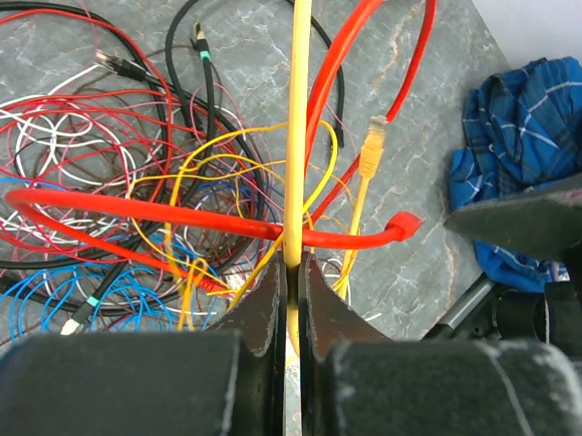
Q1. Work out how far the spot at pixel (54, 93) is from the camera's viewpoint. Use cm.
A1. 34.2 cm

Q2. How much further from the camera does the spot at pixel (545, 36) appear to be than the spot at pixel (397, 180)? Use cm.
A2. 8.1 cm

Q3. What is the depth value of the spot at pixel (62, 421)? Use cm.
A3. 3.1 cm

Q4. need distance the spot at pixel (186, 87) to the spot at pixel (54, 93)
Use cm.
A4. 11.3 cm

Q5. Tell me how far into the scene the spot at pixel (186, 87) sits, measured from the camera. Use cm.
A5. 38.5 cm

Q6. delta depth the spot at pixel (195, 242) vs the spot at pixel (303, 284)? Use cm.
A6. 25.3 cm

